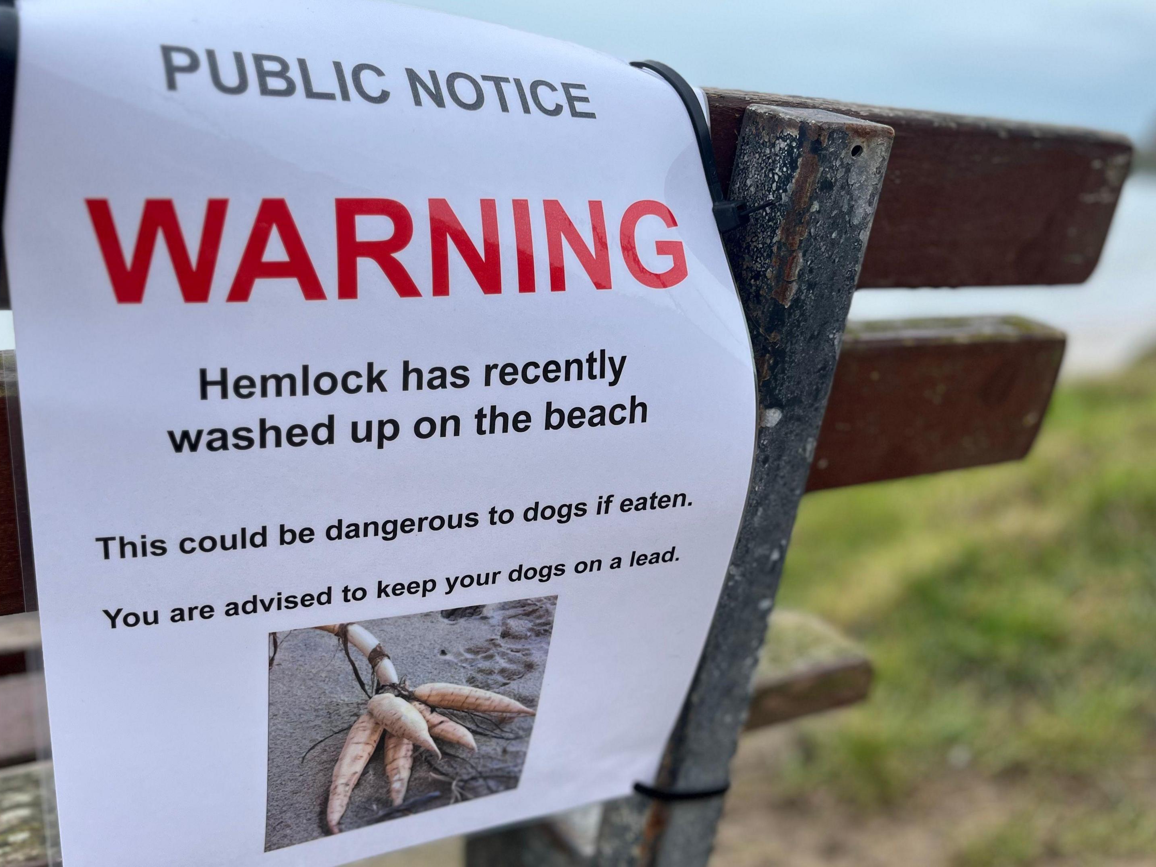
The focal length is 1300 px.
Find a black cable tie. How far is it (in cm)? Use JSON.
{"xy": [698, 116], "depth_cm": 37.0}
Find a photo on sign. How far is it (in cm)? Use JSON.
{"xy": [399, 713], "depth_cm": 38.2}
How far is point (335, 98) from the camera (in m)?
0.33
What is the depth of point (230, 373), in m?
0.32
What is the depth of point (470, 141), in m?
0.34
